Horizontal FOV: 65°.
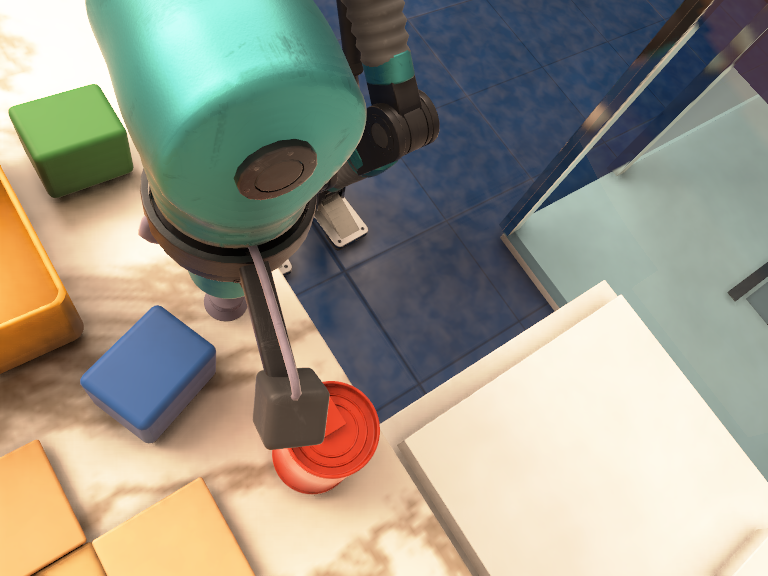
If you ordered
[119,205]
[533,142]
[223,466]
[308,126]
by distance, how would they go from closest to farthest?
[308,126], [223,466], [119,205], [533,142]

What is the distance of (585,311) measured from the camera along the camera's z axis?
0.843m

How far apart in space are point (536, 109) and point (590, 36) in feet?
1.357

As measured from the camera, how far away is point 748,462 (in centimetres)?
77.2

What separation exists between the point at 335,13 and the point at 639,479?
1452 millimetres

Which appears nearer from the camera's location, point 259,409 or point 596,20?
point 259,409

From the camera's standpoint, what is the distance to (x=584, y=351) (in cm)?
78.0

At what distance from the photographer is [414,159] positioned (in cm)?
154.5

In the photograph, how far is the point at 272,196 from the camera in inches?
7.73

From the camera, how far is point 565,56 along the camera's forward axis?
1.856m

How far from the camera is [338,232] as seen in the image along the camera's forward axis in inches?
53.85

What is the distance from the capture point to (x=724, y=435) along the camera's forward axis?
30.71 inches

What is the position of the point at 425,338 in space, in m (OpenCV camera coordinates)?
(0.092, 0.112, 1.345)

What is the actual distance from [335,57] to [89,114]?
219 millimetres

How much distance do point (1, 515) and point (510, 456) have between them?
53.6cm

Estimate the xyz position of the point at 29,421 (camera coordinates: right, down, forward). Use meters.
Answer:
(-0.176, 0.066, 0.302)

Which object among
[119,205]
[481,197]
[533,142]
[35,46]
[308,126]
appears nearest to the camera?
[308,126]

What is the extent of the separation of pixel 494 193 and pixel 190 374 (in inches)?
53.47

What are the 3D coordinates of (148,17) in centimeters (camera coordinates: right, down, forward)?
(-6.4, -7.4, 16.5)

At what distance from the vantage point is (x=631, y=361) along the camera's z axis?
792mm

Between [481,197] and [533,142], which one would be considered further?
[533,142]

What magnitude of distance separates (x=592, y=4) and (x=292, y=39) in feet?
7.042
